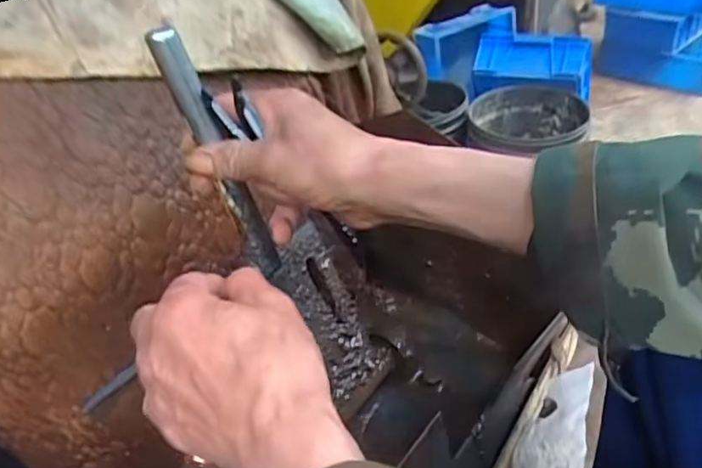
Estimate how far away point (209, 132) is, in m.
0.387
